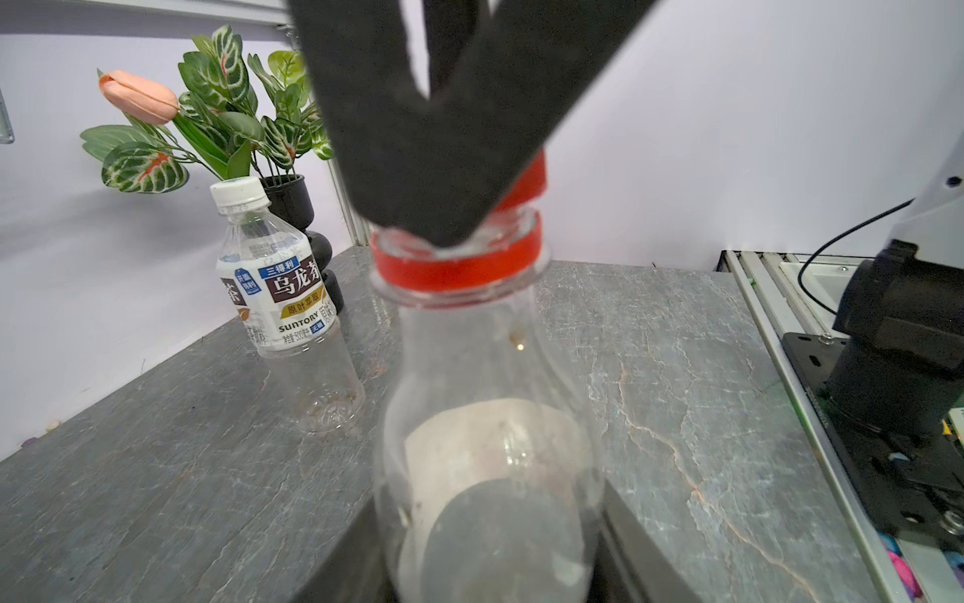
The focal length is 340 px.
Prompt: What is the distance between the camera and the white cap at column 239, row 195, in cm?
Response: 22.6 cm

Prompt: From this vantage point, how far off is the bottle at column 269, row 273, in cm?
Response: 23.6 cm

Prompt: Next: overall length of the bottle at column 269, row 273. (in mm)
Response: 214 mm

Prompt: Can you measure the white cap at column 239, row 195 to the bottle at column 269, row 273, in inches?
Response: 2.0 in

